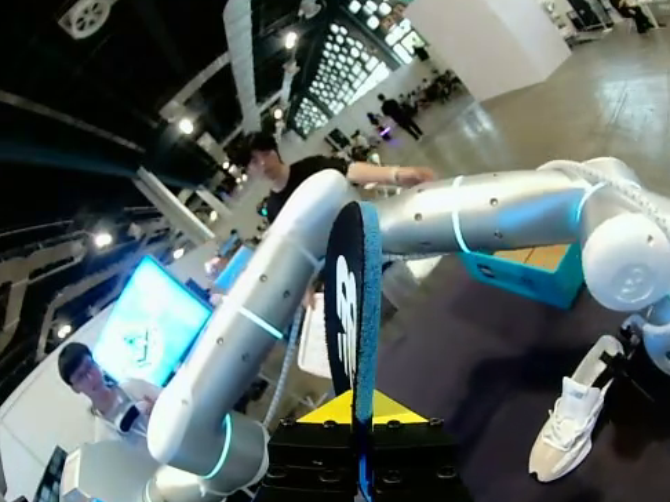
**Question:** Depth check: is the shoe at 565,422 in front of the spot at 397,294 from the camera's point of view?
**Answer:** Yes

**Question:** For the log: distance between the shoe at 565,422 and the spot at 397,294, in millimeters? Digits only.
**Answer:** 867

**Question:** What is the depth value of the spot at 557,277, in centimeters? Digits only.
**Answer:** 47.8

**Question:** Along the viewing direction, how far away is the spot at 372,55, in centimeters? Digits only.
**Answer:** 618.2

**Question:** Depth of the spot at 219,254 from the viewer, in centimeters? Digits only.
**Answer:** 341.4

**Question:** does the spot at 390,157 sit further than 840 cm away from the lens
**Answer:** No

